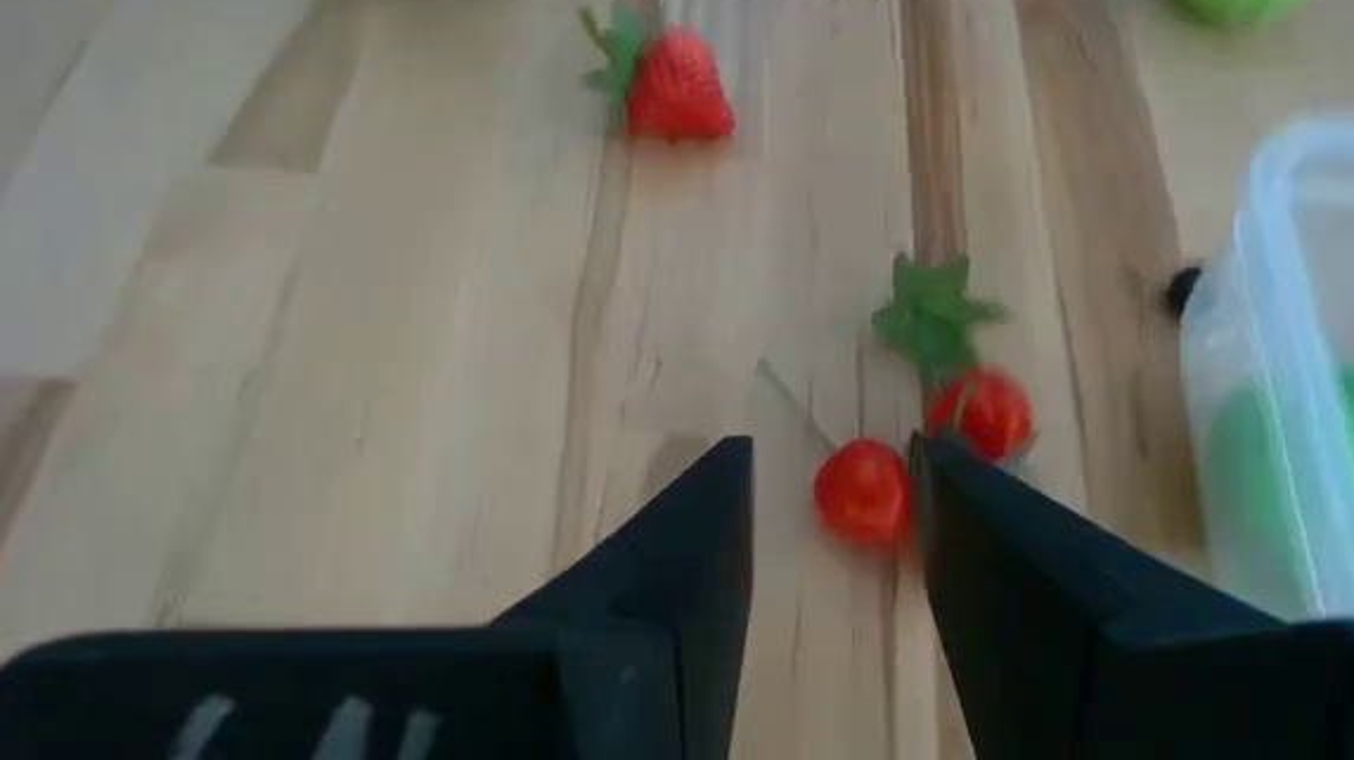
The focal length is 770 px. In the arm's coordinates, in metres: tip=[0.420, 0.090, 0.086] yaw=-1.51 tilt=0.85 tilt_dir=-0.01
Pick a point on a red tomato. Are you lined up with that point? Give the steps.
Red tomato: at (860, 477)
Spot straight below the gripper: (781, 590)
Offset right in the image ≈ 0.017 m
Offset up in the image ≈ 0.022 m
Image right, in the arm's axes = (cos(yaw), sin(yaw)) = (cos(-1.51), sin(-1.51)) = (0.061, -0.998)
Image up, in the arm's axes = (-sin(yaw), cos(yaw)) = (0.998, 0.061)
Move = offset right * image right + offset up * image up = 0.017 * (0.061, -0.998) + 0.022 * (0.998, 0.061) = (0.023, -0.016) m
Target = tip + move = (0.420, 0.090) + (0.023, -0.016) = (0.443, 0.074) m
Length of the move = sqrt(0.023^2 + (-0.016)^2) = 0.028 m
Lined up (within 0.02 m)? 0.028 >= 0.02, so no
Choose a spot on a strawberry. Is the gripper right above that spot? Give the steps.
Strawberry: at (659, 76)
Spot straight below the gripper: (781, 590)
Offset right in the image ≈ -0.038 m
Offset up in the image ≈ 0.139 m
Image right, in the arm's axes = (cos(yaw), sin(yaw)) = (cos(-1.51), sin(-1.51)) = (0.061, -0.998)
Image up, in the arm's axes = (-sin(yaw), cos(yaw)) = (0.998, 0.061)
Move = offset right * image right + offset up * image up = -0.038 * (0.061, -0.998) + 0.139 * (0.998, 0.061) = (0.136, 0.046) m
Target = tip + move = (0.420, 0.090) + (0.136, 0.046) = (0.556, 0.136) m
Length of the move = sqrt(0.136^2 + 0.046^2) = 0.144 m
Lined up (within 0.02 m)? 0.144 >= 0.02, so no
